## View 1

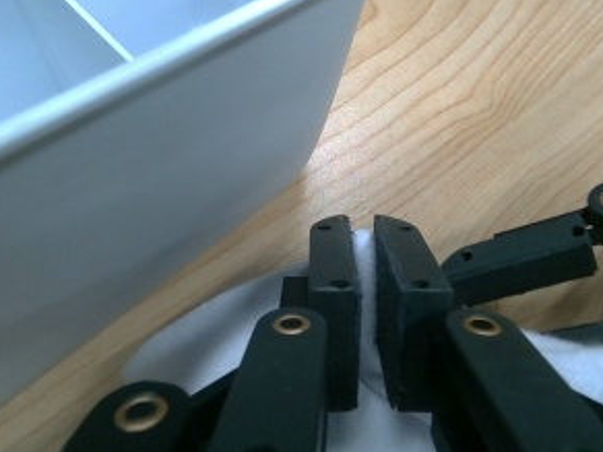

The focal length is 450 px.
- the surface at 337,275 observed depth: 8.5 cm
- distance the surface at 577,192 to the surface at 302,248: 15.3 cm
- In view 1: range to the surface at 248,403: 5.6 cm
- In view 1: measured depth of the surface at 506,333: 6.9 cm
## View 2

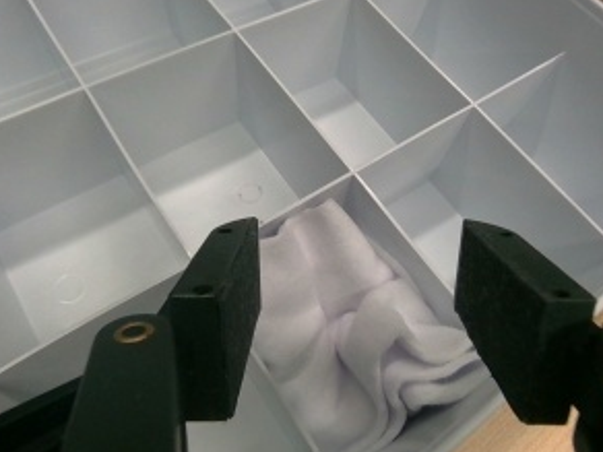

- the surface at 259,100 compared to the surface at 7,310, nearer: the surface at 7,310
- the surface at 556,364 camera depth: 7.2 cm
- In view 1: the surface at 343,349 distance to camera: 8.2 cm
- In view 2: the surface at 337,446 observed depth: 20.6 cm
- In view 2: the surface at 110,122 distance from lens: 24.6 cm
